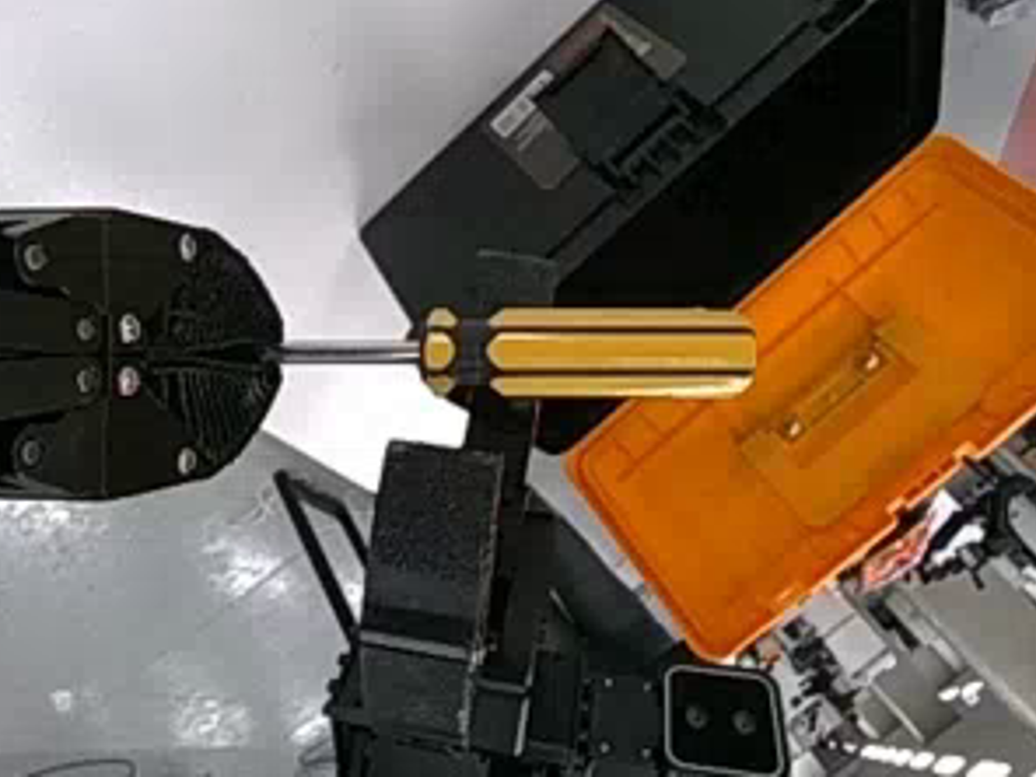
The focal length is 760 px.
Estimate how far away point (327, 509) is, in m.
2.06
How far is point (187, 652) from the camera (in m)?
2.35
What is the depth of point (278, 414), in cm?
59.2
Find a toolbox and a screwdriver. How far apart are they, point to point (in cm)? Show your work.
Toolbox: pixel (733, 96), depth ≈ 39.4 cm
Screwdriver: pixel (540, 351), depth ≈ 17.4 cm
Offset in the image plane ≈ 17.1 cm
Depth offset = 39.4 - 17.4 = 22.0 cm
Distance = √(offset in the image plane² + depth offset²) = √(17.1² + 22.0²) = 27.9 cm
